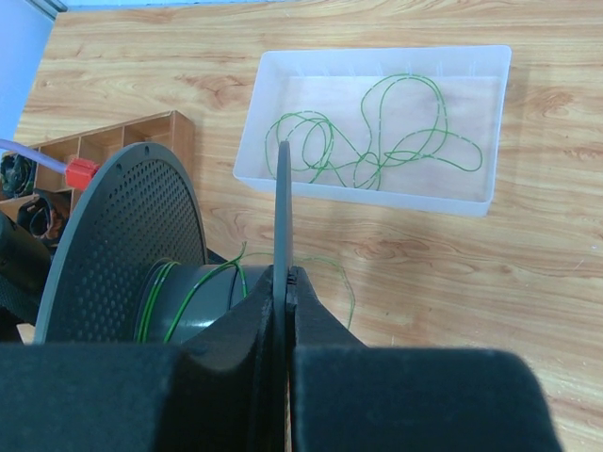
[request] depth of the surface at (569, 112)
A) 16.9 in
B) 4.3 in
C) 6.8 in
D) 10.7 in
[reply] A
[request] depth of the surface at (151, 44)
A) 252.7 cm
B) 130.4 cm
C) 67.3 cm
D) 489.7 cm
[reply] C
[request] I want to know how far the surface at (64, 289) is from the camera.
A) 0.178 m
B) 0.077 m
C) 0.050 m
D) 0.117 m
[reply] D
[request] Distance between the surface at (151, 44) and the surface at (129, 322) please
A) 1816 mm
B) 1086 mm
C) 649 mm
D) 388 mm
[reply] C
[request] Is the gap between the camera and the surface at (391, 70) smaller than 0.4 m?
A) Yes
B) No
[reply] B
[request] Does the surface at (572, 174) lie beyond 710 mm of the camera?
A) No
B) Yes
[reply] A
